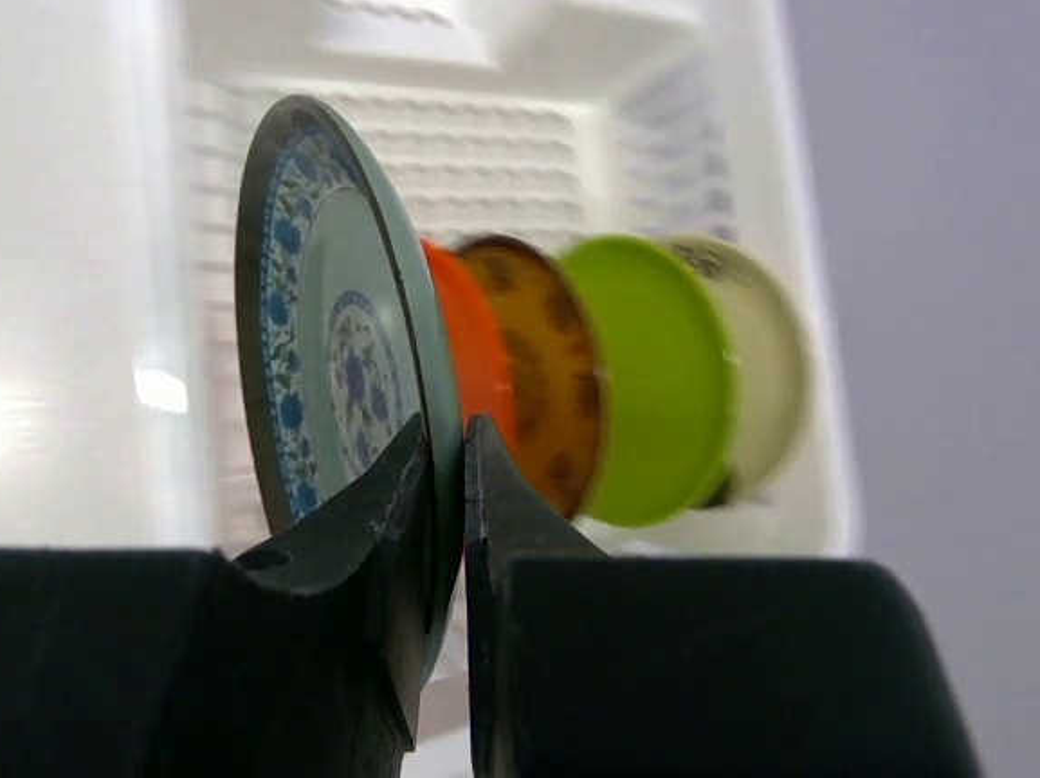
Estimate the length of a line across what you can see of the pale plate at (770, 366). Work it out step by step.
Physical span ≈ 12.0 cm
Opposite edges: (716, 240), (782, 468)
Span in the image = √((782 − 716)² + (468 − 240)²) = 237 px
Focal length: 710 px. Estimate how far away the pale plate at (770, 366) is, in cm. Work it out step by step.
Depth = focal length × physical span / span in the image = 710 × 12.0 / 237 = 35.9 cm
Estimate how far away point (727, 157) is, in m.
0.393
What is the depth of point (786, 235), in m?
0.362
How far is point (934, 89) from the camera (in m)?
0.430
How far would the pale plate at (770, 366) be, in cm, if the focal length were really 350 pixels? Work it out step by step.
Depth = focal length × physical span / span in the image = 350 × 12.0 / 237 = 17.7 cm
